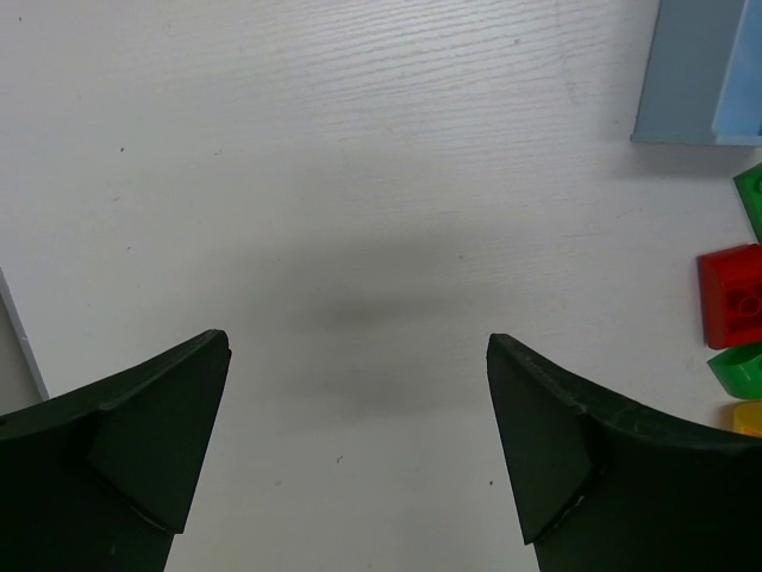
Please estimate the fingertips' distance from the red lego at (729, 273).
around 0.248 metres

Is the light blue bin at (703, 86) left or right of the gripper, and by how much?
0.153 metres right

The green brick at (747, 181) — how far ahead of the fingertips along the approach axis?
around 0.136 metres

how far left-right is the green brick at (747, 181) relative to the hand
0.220 metres right

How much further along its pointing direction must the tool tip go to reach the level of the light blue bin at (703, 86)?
around 0.122 metres

